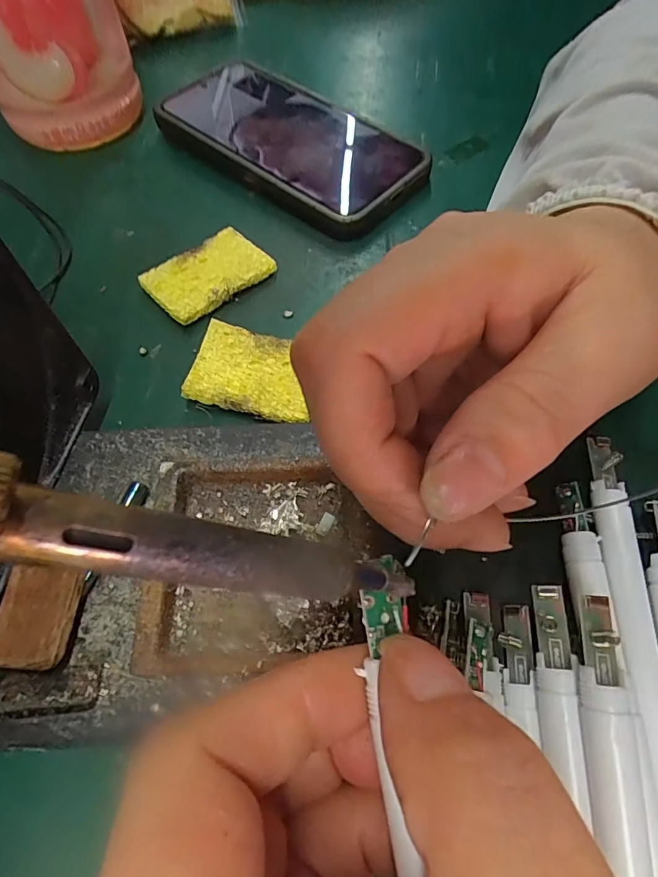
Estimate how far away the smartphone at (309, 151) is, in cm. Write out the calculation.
Edge pixels: (181, 88), (400, 205)
Physical size across the line of sight ≈ 14.1 cm
Size in pixels = sqrt((400 - 181)^2 + (205 - 88)^2) = 248 px
Focal length ≈ 480 px
Distance = focal length * physical size / size in pixels = 480 * 14.1 / 248 = 27.3 cm
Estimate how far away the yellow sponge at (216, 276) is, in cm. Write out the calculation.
Edge pixels: (157, 305), (260, 248)
Physical size across the line of sight ≈ 5.6 cm
Size in pixels = sqrt((260 - 157)^2 + (305 - 248)^2) = 118 px
Distance = focal length * physical size / size in pixels = 480 * 5.6 / 118 = 22.8 cm
